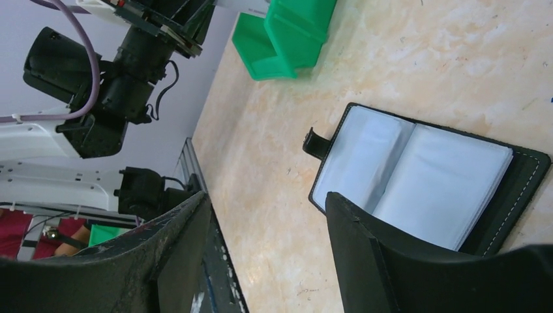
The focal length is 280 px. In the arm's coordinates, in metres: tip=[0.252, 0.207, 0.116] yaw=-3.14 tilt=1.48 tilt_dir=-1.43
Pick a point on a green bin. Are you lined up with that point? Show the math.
Green bin: pixel (279, 40)
Going straight down, the gripper lands at: (392, 230)
Error right in the picture ≈ -0.043 m
Error up in the picture ≈ 0.206 m
Picture right, in the arm's axes = (cos(yaw), sin(yaw)) = (cos(-3.14), sin(-3.14)) = (-1.000, -0.002)
Picture up, in the arm's axes = (-sin(yaw), cos(yaw)) = (0.002, -1.000)
Move = error right * picture right + error up * picture up = -0.043 * (-1.000, -0.002) + 0.206 * (0.002, -1.000) = (0.043, -0.206) m
Goal = tip + move = (0.252, 0.207) + (0.043, -0.206) = (0.295, 0.001) m
Length of the move = sqrt(0.043^2 + (-0.206)^2) = 0.210 m
Lined up (within 0.02 m)? 0.210 >= 0.02, so no
